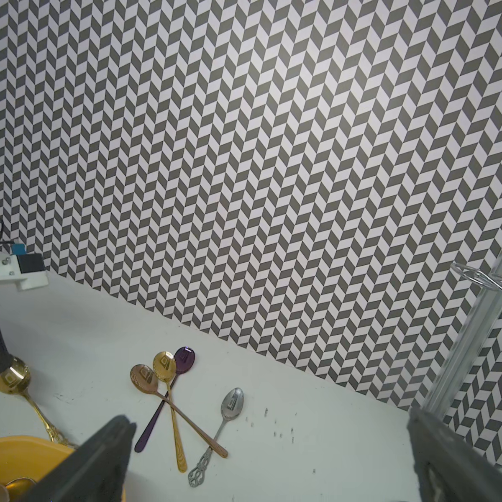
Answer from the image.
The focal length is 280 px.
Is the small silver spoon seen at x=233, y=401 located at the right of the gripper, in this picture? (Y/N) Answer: N
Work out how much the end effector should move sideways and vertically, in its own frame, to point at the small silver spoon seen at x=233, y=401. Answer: 33 millimeters to the left and 341 millimeters down
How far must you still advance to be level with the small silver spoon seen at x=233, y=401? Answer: 278 millimeters
